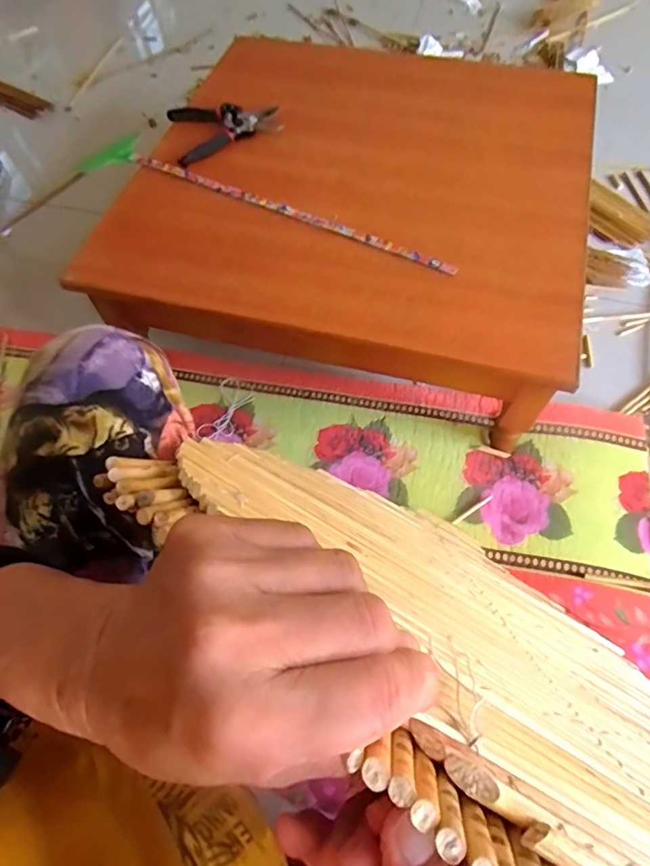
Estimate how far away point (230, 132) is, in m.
0.834
